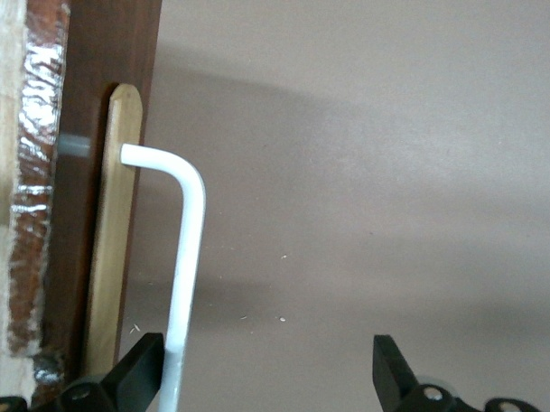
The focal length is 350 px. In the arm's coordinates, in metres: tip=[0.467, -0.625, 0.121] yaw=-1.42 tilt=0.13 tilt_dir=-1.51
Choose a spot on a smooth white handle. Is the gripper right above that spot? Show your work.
Smooth white handle: pixel (185, 263)
Where the gripper would land: (259, 279)
Error right in the image: about -0.032 m
Error up in the image: about 0.051 m
Image right, in the arm's axes = (cos(yaw), sin(yaw)) = (cos(-1.42), sin(-1.42)) = (0.150, -0.989)
Image up, in the arm's axes = (-sin(yaw), cos(yaw)) = (0.989, 0.150)
Move = error right * image right + error up * image up = -0.032 * (0.150, -0.989) + 0.051 * (0.989, 0.150) = (0.046, 0.039) m
Target = tip + move = (0.467, -0.625) + (0.046, 0.039) = (0.513, -0.586) m
Length of the move = sqrt(0.046^2 + 0.039^2) = 0.060 m
Lined up (within 0.02 m)? 0.060 >= 0.02, so no
